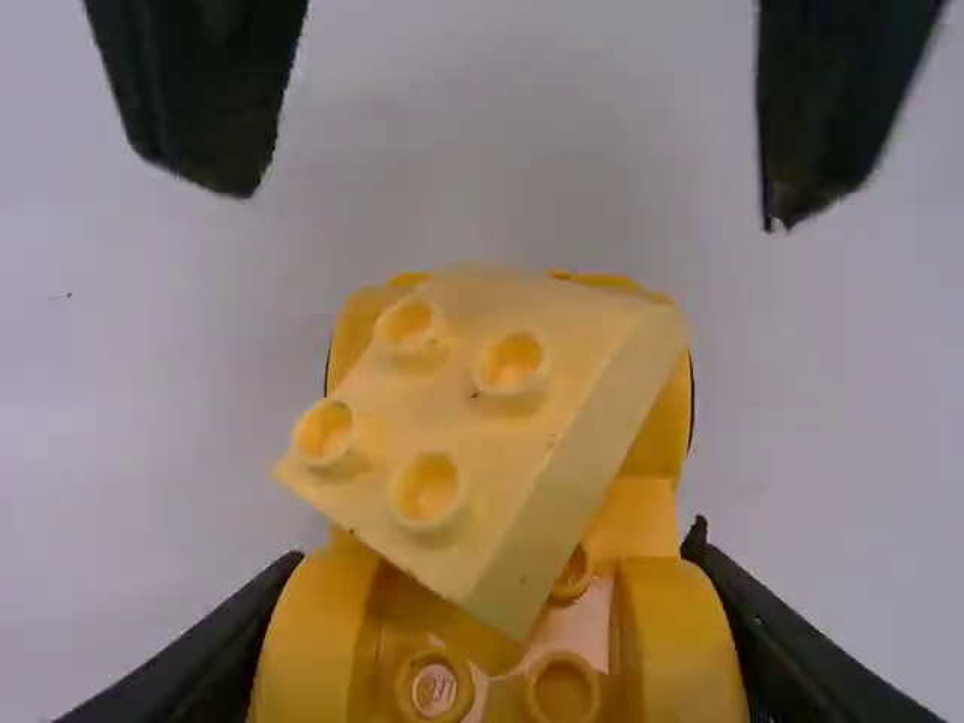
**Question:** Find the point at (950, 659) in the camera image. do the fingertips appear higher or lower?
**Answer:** Higher.

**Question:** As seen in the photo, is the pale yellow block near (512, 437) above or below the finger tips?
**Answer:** Above.

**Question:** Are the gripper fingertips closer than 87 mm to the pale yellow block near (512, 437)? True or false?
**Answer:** True.

